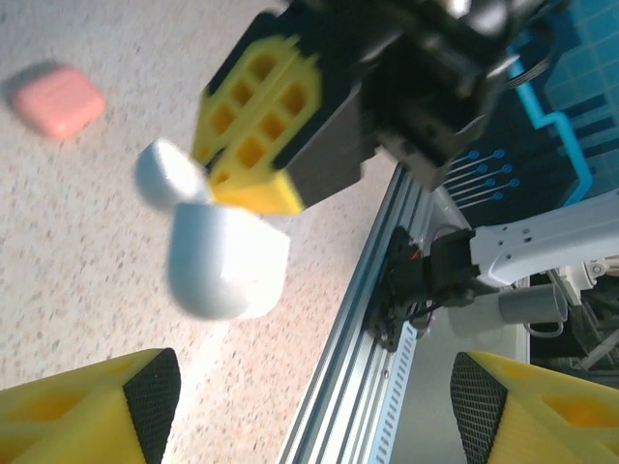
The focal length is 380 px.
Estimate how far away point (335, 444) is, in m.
0.410
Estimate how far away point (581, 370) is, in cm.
299.2
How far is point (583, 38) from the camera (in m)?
0.531
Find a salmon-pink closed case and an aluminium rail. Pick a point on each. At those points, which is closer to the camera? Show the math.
Salmon-pink closed case: pixel (58, 100), depth ≈ 27.8 cm
Aluminium rail: pixel (358, 348), depth ≈ 47.7 cm
Depths: 27.8 < 47.7
Answer: salmon-pink closed case
